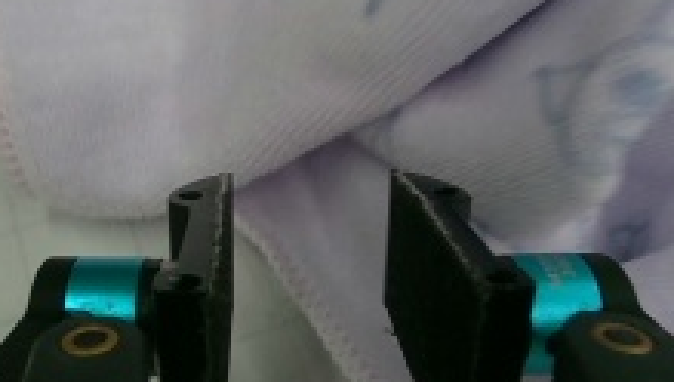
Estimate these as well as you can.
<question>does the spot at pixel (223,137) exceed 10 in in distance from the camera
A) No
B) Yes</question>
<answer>A) No</answer>
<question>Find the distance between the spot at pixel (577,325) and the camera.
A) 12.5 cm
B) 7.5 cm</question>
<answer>B) 7.5 cm</answer>
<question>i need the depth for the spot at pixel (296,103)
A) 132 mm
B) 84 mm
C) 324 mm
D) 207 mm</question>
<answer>A) 132 mm</answer>
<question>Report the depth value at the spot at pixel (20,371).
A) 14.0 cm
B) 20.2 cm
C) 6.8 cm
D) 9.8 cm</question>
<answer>C) 6.8 cm</answer>
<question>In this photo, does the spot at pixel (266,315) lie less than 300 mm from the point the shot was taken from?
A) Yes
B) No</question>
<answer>A) Yes</answer>
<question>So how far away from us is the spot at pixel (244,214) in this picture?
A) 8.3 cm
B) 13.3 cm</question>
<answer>B) 13.3 cm</answer>
